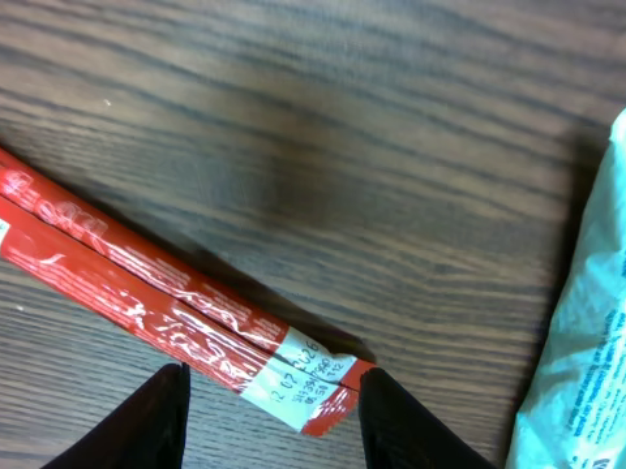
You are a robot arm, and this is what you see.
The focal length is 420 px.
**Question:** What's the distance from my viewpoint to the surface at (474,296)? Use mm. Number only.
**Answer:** 136

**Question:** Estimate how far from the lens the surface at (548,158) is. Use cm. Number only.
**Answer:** 12.6

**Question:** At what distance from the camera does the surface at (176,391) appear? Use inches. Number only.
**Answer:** 3.3

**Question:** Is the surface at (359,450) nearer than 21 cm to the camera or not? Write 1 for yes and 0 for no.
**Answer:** 1

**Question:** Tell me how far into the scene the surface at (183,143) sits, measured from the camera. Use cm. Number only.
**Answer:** 11.7

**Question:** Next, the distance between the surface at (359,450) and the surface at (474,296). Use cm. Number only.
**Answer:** 6.7

